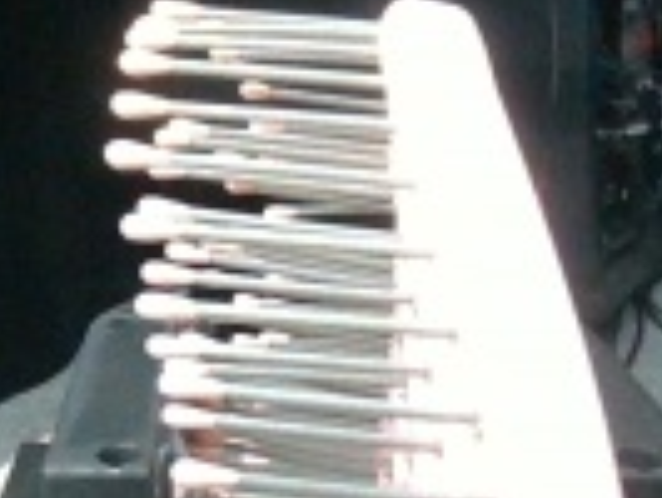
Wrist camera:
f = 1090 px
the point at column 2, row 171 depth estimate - 1.32 metres.
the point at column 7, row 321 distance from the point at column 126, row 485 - 1.36 metres.
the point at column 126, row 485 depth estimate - 0.08 metres.
